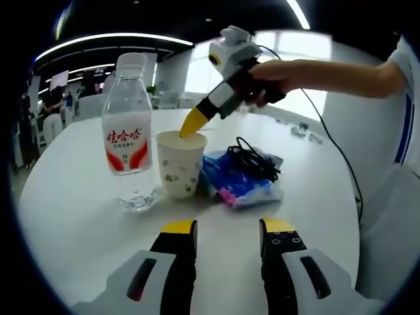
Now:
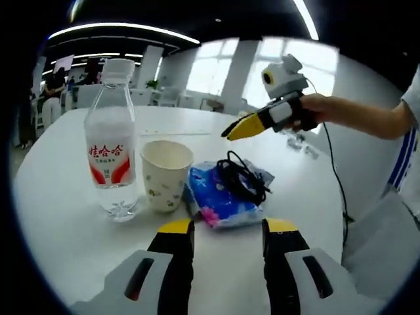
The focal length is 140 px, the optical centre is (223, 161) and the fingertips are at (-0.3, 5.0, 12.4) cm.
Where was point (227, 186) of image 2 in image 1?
[240, 169]
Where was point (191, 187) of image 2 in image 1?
[206, 173]
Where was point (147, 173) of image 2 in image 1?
[163, 158]
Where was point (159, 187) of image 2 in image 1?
[177, 170]
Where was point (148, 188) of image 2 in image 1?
[165, 175]
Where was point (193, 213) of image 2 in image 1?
[211, 195]
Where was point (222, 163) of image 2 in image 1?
[233, 148]
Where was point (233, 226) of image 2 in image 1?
[250, 204]
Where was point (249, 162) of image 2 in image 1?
[258, 149]
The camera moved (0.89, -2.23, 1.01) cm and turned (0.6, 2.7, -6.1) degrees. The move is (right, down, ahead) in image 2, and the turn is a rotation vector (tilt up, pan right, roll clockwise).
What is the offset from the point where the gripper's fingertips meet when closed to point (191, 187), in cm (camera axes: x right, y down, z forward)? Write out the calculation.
In image 1: (206, 173)
Lens distortion: small
With the camera's turn undone = (206, 173) rotated by (-0.6, -2.7, 6.1) degrees = (198, 172)
Parallax in y = 172 - 187 = -15 px
Pixels from centre = 172 - 161 = 11 px
Depth = (focal length × move down - pixels from centre × move ahead) / parallax = (140 × (-2.23) - 11 × 1.01) / (-15) = (-312.2 - 11.11) / (-15) = -323.31 / (-15) = 21.6 cm
Right of the camera = (x - centre x) × depth / focal length = (191 - 223) × 21.6 / 140 = -4.9 cm
Down from the camera = (y - centre y) × depth / focal length = (187 - 161) × 21.6 / 140 = 4.0 cm
Offset = (right, down, depth) - fingertips = (-4.9, 4.0, 21.6) - (-0.3, 5.0, 12.4) = (-4.6, -1.0, 9.2) cm
Would the fingertips close on that exact spot? no
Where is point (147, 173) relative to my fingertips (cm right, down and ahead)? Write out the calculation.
In image 1: (163, 158)
Lens distortion: too large to triangulate
Estimated depth ≈ 13.6 cm
Right of the camera ≈ -8.3 cm
Down from the camera ≈ 1.3 cm
Offset = (right, down, depth) - fingertips = (-8.3, 1.3, 13.6) - (-0.3, 5.0, 12.4) = (-8.0, -3.7, 1.2) cm
Would the fingertips close on that exact spot? no
